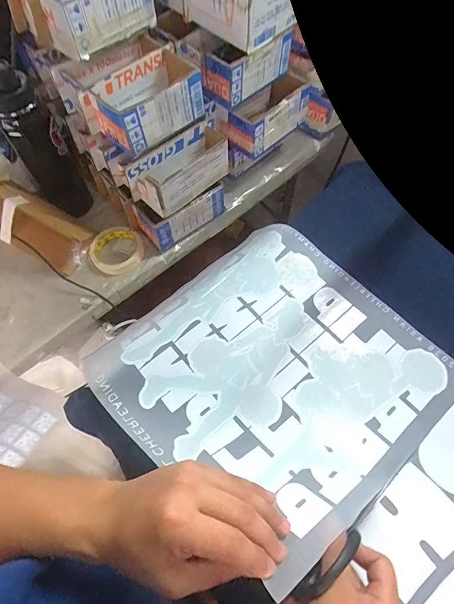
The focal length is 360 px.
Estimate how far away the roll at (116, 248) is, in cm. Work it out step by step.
Edges: (88, 251), (144, 251)
True size ~ 10.5 cm
Size in the image = 144 - 88 = 56 px
Distance from the camera = focal length * true size / size in the image = 360 * 10.5 / 56 = 67.5 cm
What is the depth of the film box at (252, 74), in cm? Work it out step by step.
Edges: (202, 70), (287, 70)
True size ~ 14.3 cm
Size in the image = 287 - 202 = 85 px
Distance from the camera = focal length * true size / size in the image = 360 * 14.3 / 85 = 60.6 cm
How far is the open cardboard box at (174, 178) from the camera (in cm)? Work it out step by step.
Edges: (134, 200), (222, 134)
True size ~ 18.3 cm
Size in the image = sqrt((222 - 134)**2 + (200 - 134)**2) = 110 px
Distance from the camera = focal length * true size / size in the image = 360 * 18.3 / 110 = 59.9 cm
